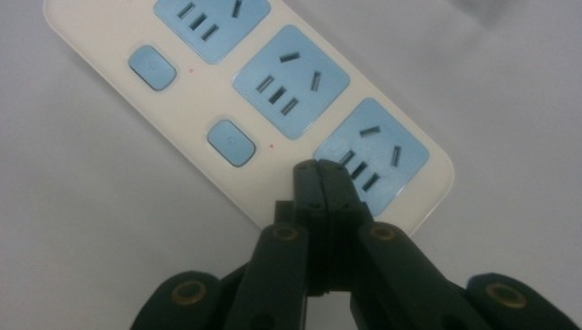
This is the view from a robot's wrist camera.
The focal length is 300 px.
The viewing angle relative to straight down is 5 degrees.
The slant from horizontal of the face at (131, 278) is 0 degrees.
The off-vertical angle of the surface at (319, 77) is 90 degrees.
